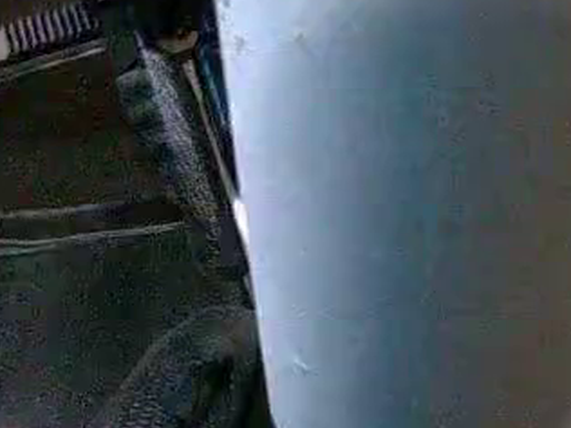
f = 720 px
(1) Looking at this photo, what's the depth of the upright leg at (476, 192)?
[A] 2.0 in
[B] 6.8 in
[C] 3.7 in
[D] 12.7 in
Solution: [A] 2.0 in
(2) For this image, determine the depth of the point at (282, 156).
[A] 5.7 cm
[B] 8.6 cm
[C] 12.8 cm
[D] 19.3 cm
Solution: [A] 5.7 cm
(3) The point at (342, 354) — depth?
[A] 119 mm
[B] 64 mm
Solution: [B] 64 mm
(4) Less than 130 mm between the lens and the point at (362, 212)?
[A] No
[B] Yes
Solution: [B] Yes
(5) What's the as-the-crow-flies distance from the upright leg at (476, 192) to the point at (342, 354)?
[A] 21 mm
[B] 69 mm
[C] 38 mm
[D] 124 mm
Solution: [A] 21 mm
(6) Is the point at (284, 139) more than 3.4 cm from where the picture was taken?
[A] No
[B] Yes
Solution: [B] Yes
